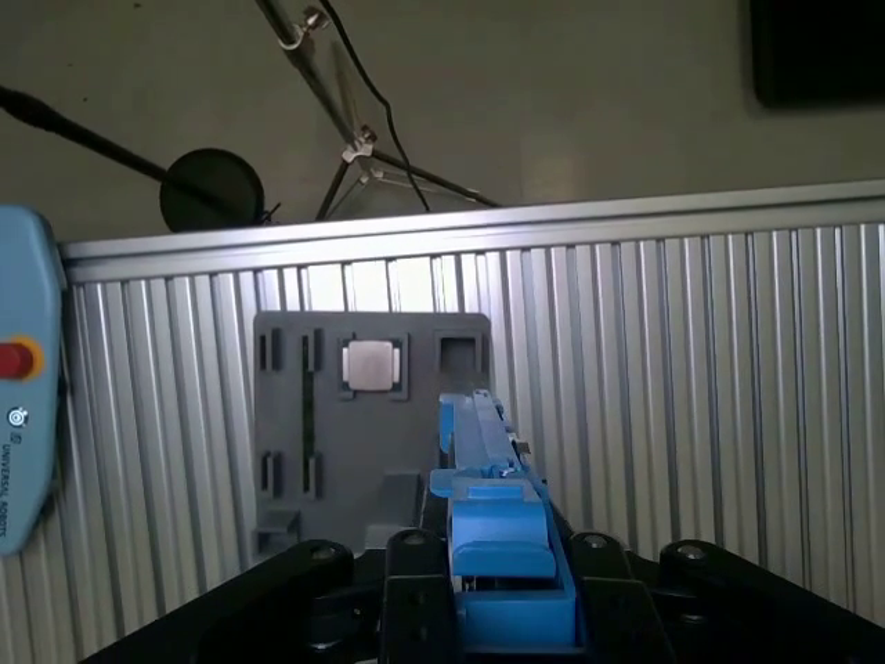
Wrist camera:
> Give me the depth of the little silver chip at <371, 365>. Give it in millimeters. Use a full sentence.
The distance between the lens and the little silver chip at <371, 365> is 468 mm.
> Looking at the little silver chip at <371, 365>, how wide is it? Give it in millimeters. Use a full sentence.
To grasp the little silver chip at <371, 365>, the gripper must open about 50 mm.
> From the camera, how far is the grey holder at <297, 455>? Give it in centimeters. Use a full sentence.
The grey holder at <297, 455> lies at roughly 47.9 cm from the camera.
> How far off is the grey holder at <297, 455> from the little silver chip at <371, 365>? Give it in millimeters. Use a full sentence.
A straight line from the little silver chip at <371, 365> to the grey holder at <297, 455> would be 104 mm long.
